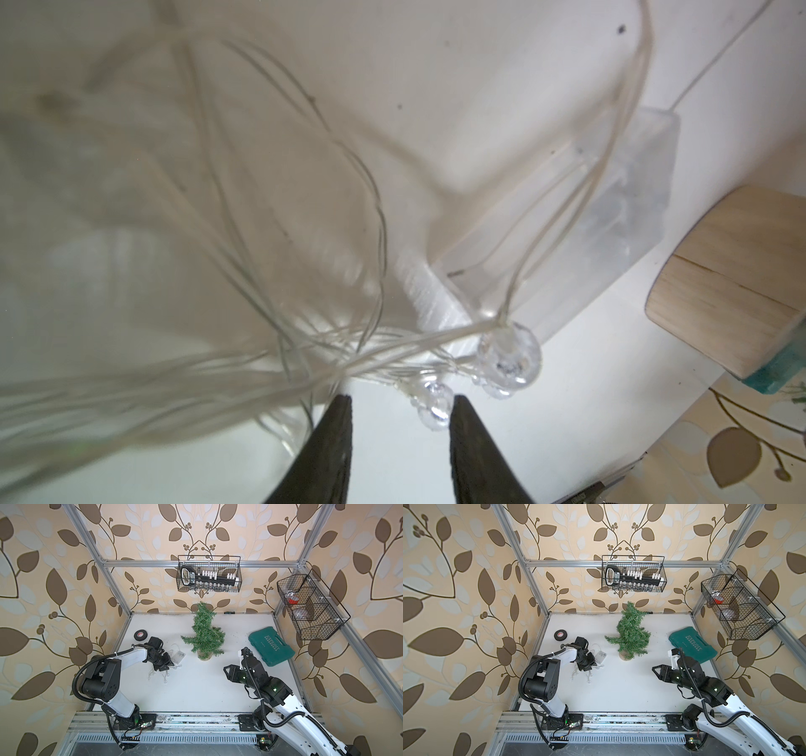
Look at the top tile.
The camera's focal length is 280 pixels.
Prompt: Is the fingertip distance to the globe bulb at column 432, row 407 shorter than 2 cm?
Response: No.

